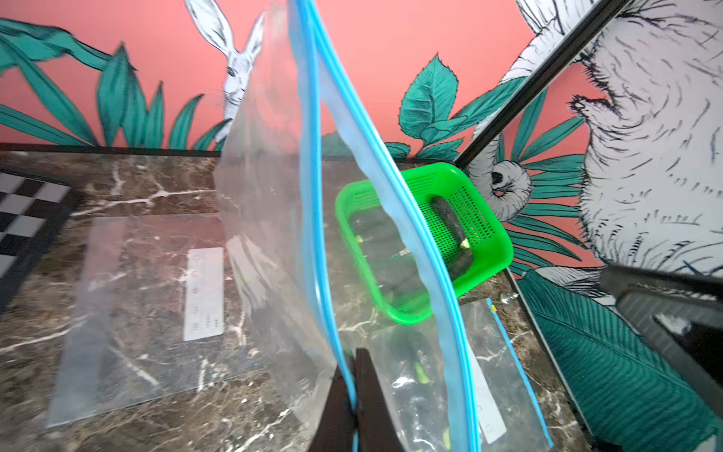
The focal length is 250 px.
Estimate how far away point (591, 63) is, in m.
0.552
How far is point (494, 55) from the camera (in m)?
0.565
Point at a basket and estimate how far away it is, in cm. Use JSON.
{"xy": [438, 179], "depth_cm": 64.0}
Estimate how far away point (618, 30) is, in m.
0.509
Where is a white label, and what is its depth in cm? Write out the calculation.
Position in the image: (204, 283)
Endpoints: (203, 248), (203, 337)
Apparent span = 337 - 248 = 89 px
Real span ≈ 13.7 cm
Depth = focal length * real span / apparent span = 250 * 13.7 / 89 = 38.5 cm
